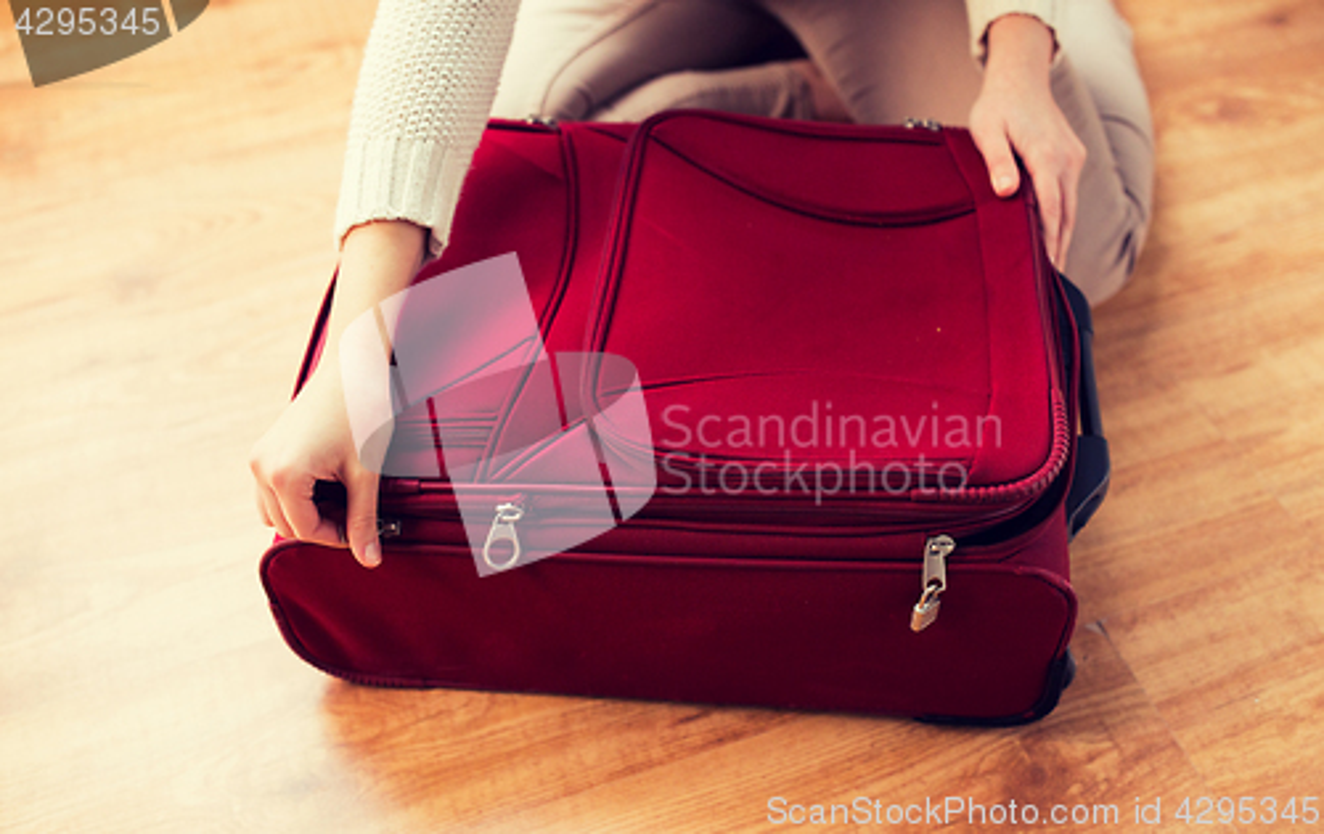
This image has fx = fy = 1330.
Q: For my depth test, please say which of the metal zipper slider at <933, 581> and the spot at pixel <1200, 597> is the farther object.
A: the spot at pixel <1200, 597>
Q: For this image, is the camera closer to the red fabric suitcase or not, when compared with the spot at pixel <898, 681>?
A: yes
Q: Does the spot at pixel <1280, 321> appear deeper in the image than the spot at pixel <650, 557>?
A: yes
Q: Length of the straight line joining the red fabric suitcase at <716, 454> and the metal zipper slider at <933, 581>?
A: about 15.6 centimetres
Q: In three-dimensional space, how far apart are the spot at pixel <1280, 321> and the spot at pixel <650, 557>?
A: about 66.8 centimetres
